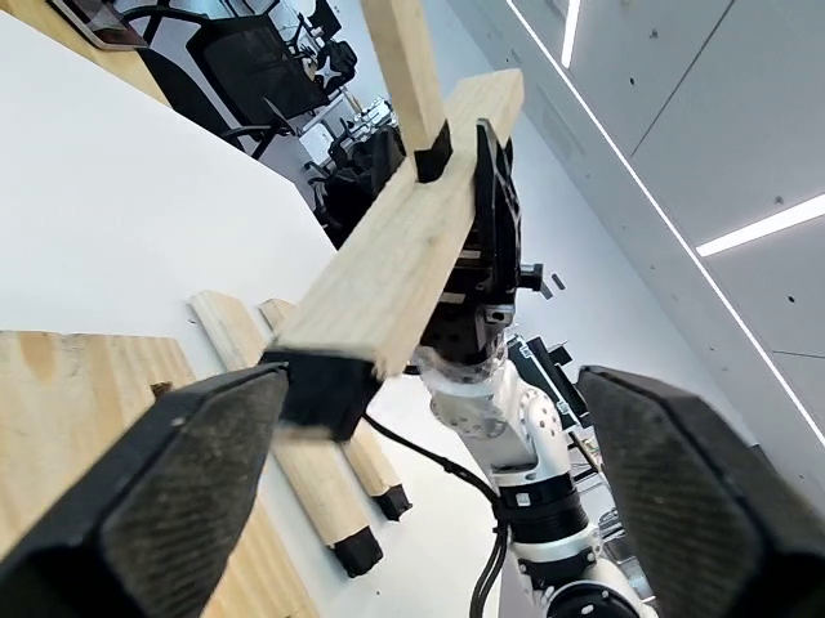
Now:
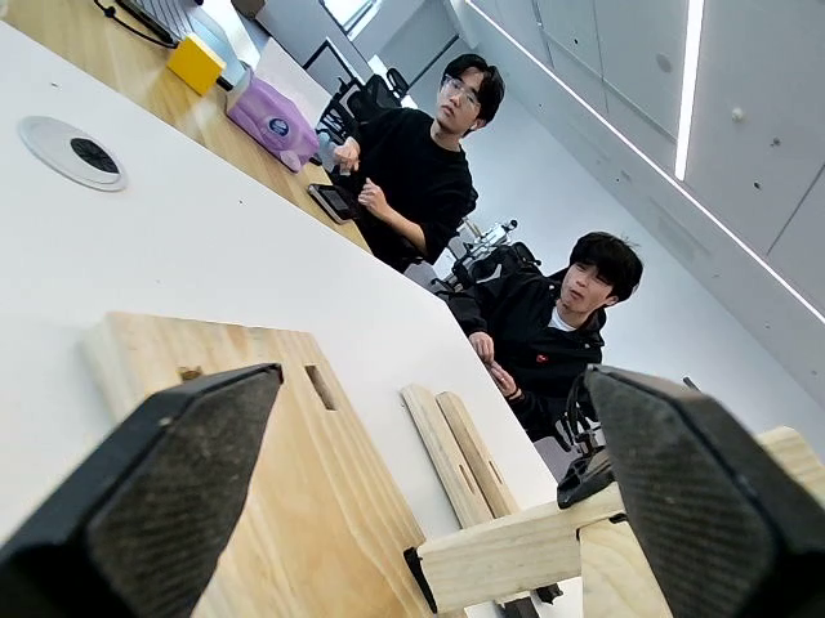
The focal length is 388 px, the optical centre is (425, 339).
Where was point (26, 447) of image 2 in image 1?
out of view
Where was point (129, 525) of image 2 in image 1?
on the gripper
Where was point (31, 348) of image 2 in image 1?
out of view
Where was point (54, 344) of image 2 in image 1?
out of view
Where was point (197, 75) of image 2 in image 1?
out of view
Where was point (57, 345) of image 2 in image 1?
out of view
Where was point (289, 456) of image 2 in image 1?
out of view
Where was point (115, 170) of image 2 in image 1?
out of view
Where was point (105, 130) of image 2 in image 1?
out of view
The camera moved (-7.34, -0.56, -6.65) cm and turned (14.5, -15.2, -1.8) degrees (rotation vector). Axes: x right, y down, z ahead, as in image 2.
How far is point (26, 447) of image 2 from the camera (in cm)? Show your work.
Match in image 1: out of view, so can't triangulate
Estimated depth ≈ 14.5 cm
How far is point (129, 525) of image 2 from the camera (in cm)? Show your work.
Match in image 1: it moves with the camera, so can't triangulate
Estimated depth ≈ 4.9 cm
